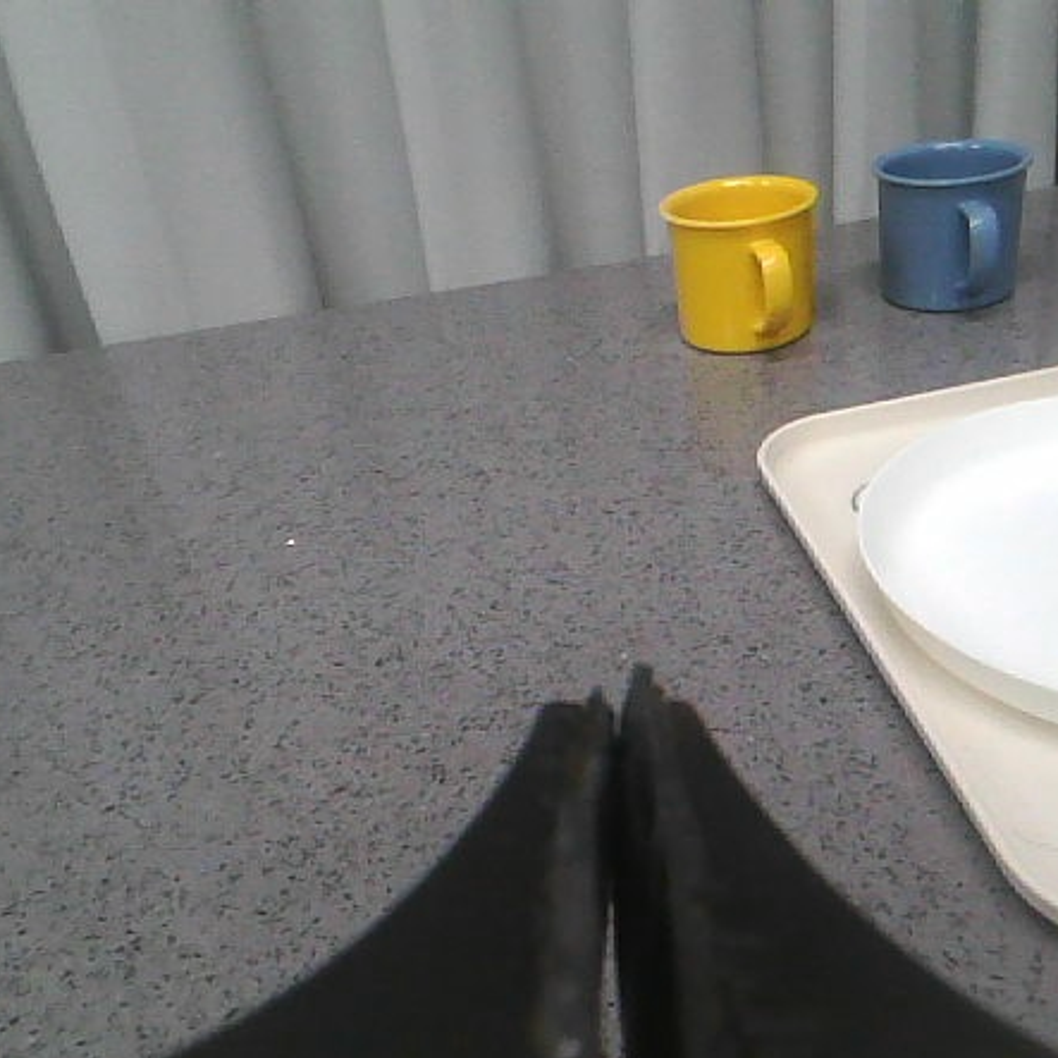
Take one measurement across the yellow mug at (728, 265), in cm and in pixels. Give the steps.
Physical size ≈ 6.6 cm
Opposite edges: (677, 272), (812, 255)
Apparent size = √((812 − 677)² + (272 − 255)²) = 136 px
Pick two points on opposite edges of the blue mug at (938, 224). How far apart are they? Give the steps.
Physical size ≈ 6.6 cm
Opposite edges: (880, 224), (1018, 224)
Apparent size = 1018 − 880 = 138 px
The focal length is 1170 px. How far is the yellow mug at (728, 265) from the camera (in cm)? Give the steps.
Depth = focal length × physical size / apparent size = 1170 × 6.6 / 136 = 56.8 cm
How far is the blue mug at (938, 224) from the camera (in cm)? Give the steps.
Depth = focal length × physical size / apparent size = 1170 × 6.6 / 138 = 56.0 cm
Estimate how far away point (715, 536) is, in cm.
43.5
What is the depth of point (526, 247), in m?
0.72
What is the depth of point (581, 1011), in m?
0.07
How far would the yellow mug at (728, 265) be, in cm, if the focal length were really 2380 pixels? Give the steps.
Depth = focal length × physical size / apparent size = 2380 × 6.6 / 136 = 115.5 cm
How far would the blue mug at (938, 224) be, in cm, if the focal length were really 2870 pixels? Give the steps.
Depth = focal length × physical size / apparent size = 2870 × 6.6 / 138 = 137.3 cm
